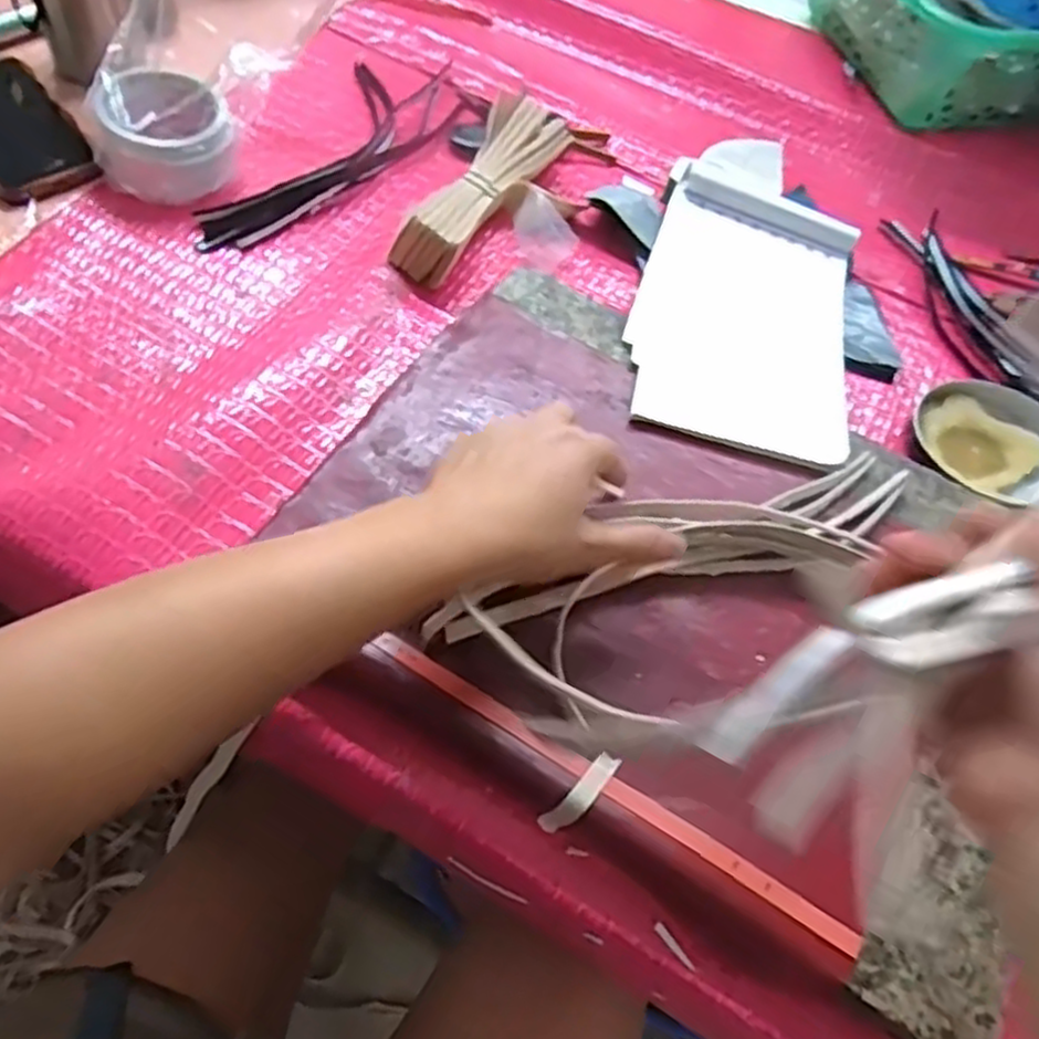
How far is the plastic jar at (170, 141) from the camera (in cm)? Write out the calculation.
Endpoints: (95, 140), (238, 140)
Physical size ≈ 10.7 cm
Size in pixels = 238 − 95 = 143 px
Focal length ≈ 800 px
Depth = focal length × physical size ÷ size in pixels = 800 × 10.7 ÷ 143 = 59.9 cm
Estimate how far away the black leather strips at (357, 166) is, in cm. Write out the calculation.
Endpoints: (196, 222), (451, 64)
Physical size ≈ 23.7 cm
Size in pixels = √((451 − 196)² + (222 − 64)²) = 300 px
Depth = focal length × physical size ÷ size in pixels = 800 × 23.7 ÷ 300 = 63.2 cm
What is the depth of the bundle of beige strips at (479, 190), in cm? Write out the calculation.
Endpoints: (545, 106), (413, 282)
Physical size ≈ 16.6 cm
Size in pixels = √((545 − 413)² + (282 − 106)²) = 220 px
Depth = focal length × physical size ÷ size in pixels = 800 × 16.6 ÷ 220 = 60.4 cm
